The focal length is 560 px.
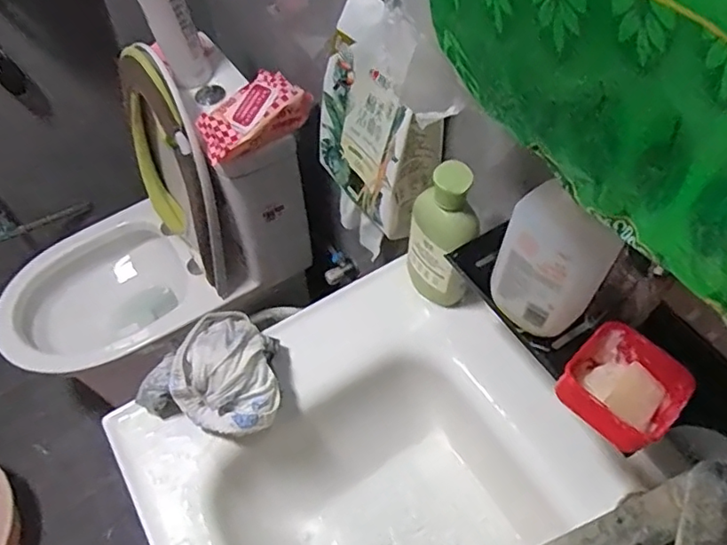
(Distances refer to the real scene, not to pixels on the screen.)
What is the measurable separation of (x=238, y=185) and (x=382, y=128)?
1.233ft

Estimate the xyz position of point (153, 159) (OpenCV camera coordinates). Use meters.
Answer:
(-0.460, -0.247, 1.221)

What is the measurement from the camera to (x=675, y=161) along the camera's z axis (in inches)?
9.12

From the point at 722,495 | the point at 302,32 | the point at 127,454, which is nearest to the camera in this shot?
the point at 722,495

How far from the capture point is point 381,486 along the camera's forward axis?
71.9cm

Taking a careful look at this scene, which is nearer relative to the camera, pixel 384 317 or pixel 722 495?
pixel 722 495

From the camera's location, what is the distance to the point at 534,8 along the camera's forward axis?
8.70 inches

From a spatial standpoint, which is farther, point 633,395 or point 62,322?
point 62,322

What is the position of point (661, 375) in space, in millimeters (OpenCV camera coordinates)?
(256, 89, 487)

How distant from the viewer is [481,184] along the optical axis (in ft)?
2.25

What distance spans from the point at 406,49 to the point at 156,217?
1.08 metres

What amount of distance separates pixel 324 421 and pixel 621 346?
0.36 metres

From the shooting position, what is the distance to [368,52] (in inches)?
26.46

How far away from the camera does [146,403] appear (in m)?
0.62

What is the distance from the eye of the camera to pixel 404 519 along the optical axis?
27.72 inches

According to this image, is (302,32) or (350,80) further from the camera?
(302,32)

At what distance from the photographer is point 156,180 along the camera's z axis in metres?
1.27

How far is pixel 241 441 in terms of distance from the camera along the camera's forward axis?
2.107 ft

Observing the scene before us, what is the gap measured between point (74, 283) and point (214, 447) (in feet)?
3.11

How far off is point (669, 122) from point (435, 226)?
1.358 ft

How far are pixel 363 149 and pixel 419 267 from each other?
0.19 metres

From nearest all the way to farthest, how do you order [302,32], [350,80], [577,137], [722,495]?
[577,137] < [722,495] < [350,80] < [302,32]

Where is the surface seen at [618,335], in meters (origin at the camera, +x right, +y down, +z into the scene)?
(0.226, 0.056, 0.503)
